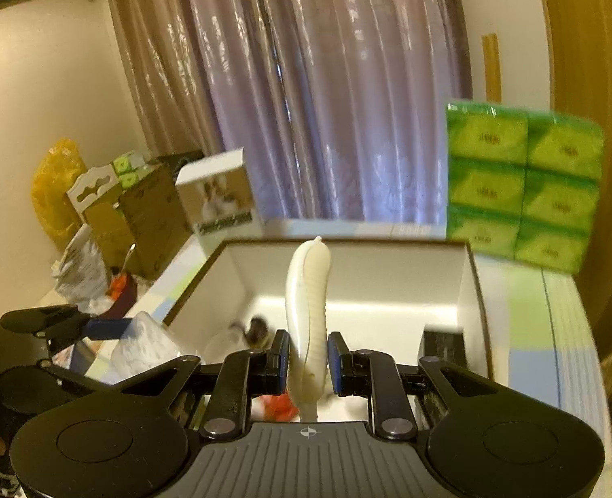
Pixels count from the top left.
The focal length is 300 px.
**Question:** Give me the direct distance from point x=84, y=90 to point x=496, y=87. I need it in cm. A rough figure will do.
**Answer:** About 202 cm.

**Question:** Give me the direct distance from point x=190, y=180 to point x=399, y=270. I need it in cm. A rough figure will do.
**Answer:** About 39 cm.

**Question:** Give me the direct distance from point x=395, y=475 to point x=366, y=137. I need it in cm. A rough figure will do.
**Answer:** About 143 cm.

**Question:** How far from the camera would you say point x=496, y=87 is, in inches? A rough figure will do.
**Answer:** About 25 in.

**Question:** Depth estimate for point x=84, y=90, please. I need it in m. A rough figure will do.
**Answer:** About 1.27 m.

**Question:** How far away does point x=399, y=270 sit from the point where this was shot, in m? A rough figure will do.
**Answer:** About 0.39 m.

